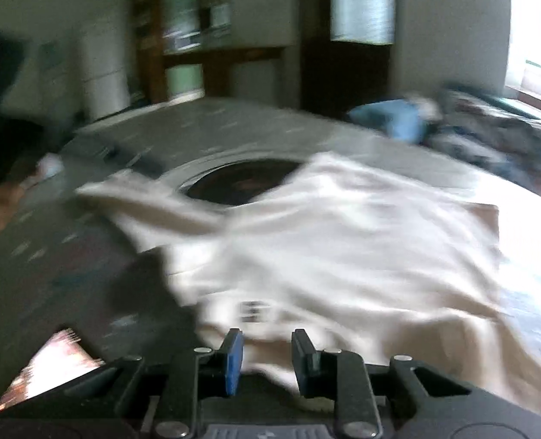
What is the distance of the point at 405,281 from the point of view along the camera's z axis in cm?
25.2

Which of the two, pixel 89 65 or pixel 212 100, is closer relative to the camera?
pixel 212 100

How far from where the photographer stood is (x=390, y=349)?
18.8cm

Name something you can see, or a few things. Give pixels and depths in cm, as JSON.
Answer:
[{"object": "cream garment", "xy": [343, 236], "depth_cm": 30.9}]

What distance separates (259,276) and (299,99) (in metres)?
2.614

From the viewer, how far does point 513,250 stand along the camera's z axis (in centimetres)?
29.8

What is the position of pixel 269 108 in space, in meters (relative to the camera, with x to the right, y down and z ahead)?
(-0.002, -0.284, 0.784)

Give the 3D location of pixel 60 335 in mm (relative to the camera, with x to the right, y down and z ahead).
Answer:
(-155, 80, 187)

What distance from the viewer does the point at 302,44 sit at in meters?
2.377

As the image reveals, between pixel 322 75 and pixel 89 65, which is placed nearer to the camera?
pixel 322 75

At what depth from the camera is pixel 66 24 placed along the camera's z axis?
3.154m

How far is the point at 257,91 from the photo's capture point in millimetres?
2860

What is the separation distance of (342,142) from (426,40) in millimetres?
1730

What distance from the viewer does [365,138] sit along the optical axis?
592mm

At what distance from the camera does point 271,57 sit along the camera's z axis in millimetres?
2439

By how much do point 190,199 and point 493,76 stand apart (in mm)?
1986

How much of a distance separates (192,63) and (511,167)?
7.937 feet

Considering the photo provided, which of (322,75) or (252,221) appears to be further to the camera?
(322,75)
